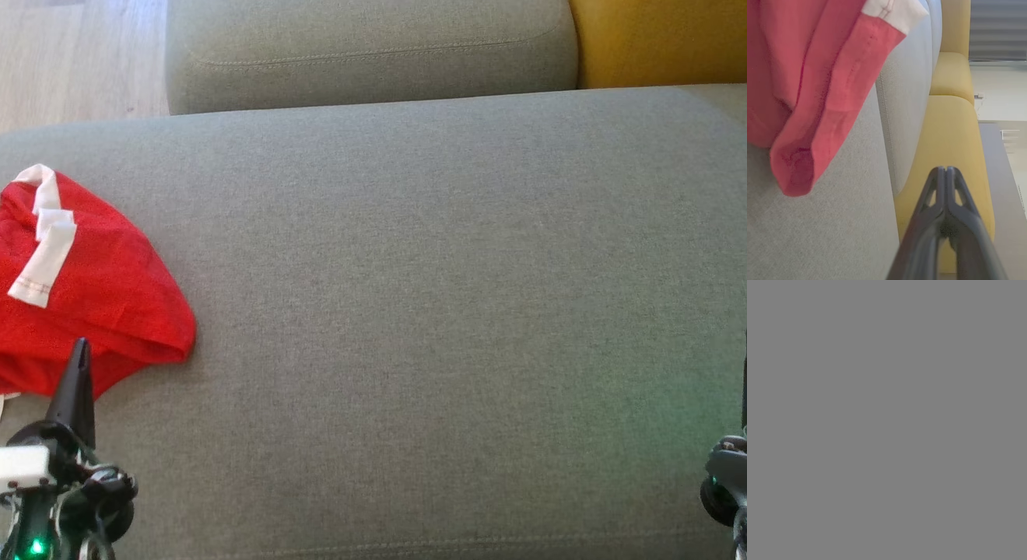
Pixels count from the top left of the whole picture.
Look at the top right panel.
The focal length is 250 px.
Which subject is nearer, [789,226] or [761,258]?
[761,258]

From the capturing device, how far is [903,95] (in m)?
0.71

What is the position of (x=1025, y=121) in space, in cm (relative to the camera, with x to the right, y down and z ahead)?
(115.3, -16.8, 188.9)

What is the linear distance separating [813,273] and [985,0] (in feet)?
12.39

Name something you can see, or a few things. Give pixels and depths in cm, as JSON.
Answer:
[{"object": "garment", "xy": [771, 56], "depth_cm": 12.3}]

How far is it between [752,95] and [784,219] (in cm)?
10.1

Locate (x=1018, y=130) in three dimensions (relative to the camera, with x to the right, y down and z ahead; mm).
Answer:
(1104, -82, 1916)

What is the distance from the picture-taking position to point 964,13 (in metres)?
2.56

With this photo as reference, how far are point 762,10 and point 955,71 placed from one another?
2143 mm

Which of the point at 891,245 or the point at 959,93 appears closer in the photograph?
the point at 891,245

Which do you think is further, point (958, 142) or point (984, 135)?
point (984, 135)

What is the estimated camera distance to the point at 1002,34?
3.29m

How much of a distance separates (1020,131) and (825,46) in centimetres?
213.4

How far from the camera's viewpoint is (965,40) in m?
2.65

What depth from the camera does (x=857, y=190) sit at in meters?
0.32

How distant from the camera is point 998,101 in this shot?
88.78 inches

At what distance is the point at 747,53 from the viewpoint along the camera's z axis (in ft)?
0.42

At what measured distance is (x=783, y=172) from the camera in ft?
0.57
